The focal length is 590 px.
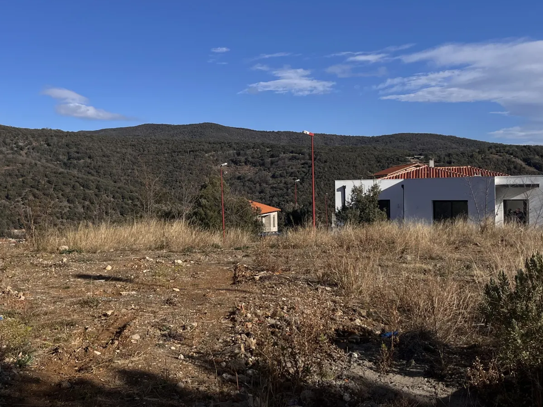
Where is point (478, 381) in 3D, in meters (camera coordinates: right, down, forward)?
(1.40, 1.21, 4.10)

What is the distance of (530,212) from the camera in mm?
31707

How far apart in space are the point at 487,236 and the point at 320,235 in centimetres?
373

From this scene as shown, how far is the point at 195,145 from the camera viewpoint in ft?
158

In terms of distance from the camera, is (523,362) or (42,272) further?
(42,272)

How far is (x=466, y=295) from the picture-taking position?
6.15m

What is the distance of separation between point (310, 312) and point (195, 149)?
41.8m

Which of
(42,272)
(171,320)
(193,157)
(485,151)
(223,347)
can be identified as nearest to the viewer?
(223,347)

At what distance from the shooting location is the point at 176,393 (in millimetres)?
3890

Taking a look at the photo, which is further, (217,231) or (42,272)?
(217,231)

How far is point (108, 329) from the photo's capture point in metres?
5.38

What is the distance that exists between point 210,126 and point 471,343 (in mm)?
60658

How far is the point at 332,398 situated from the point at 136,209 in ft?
78.5

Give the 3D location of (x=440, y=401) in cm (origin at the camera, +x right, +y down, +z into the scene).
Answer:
(111, 131, 395)

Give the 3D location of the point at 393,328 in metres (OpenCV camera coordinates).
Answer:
(1.16, 1.19, 5.69)

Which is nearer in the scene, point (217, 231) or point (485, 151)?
point (217, 231)

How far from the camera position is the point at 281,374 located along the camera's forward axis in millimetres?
4214

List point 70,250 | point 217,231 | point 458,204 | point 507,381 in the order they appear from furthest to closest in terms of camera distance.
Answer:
point 458,204 > point 217,231 > point 70,250 > point 507,381

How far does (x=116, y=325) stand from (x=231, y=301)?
1.56m

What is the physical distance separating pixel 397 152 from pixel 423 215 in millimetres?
21412

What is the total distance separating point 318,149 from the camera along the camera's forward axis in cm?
5296

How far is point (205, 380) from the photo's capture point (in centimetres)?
415

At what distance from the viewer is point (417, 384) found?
172 inches
